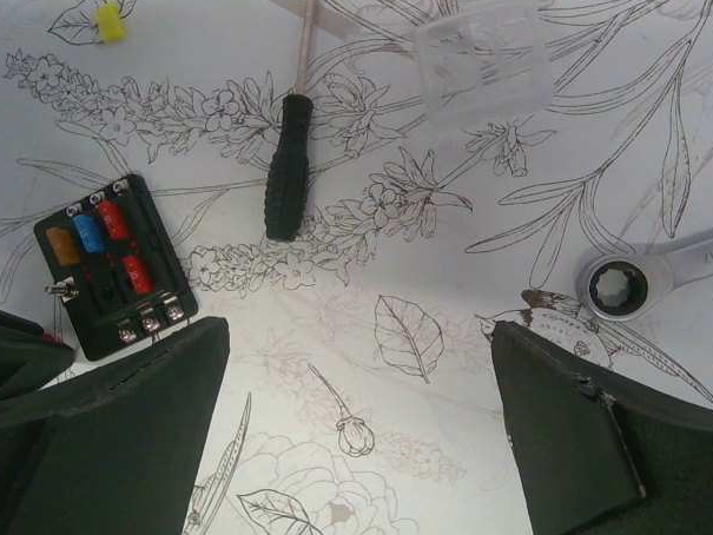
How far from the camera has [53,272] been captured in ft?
0.855

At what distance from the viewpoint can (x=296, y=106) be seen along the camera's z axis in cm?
23.4

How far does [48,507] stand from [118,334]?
0.685ft

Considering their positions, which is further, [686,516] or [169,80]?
[169,80]

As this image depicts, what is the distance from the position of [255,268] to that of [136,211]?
2.67 inches

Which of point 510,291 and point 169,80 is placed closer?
point 510,291

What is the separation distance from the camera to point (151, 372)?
9.4 centimetres

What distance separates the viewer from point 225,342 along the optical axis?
0.149 meters

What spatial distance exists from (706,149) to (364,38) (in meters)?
0.178

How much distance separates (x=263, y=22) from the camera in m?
0.250

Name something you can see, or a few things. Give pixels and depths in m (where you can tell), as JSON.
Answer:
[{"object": "black-handled screwdriver", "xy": [289, 166], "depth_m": 0.231}, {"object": "loose yellow fuse", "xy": [110, 20], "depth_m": 0.260}, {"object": "metal ring wrench", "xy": [646, 278]}, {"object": "clear plastic cover", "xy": [483, 60]}]

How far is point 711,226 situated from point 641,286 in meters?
0.046

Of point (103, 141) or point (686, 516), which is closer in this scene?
point (686, 516)

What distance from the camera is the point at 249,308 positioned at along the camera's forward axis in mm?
250

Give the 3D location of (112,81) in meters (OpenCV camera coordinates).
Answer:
(-0.137, -0.104, 0.262)

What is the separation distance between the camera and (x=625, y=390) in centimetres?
8.9

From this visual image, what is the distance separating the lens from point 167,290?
9.49 inches

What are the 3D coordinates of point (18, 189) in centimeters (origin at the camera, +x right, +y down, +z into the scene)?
(-19.6, -4.5, 27.0)
